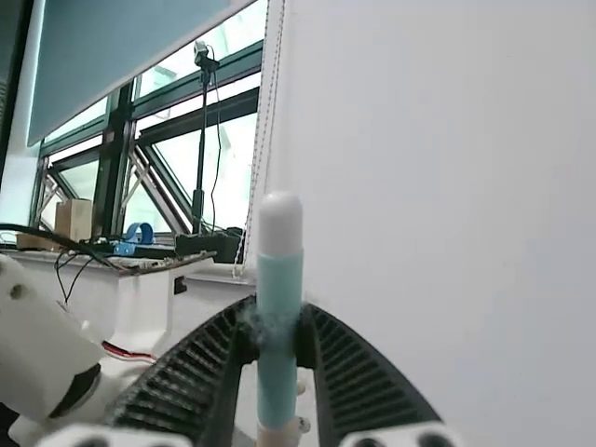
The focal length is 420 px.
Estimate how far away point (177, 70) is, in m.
1.212
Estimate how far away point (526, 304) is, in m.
0.409
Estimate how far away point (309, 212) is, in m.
0.619
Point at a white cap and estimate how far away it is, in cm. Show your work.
Location: (280, 213)
Edge pixels: (280, 192), (280, 255)
Apparent size = 255 − 192 = 63 px
Real size ≈ 1.8 cm
Distance = focal length × real size ÷ apparent size = 420 × 1.8 ÷ 63 = 12.0 cm
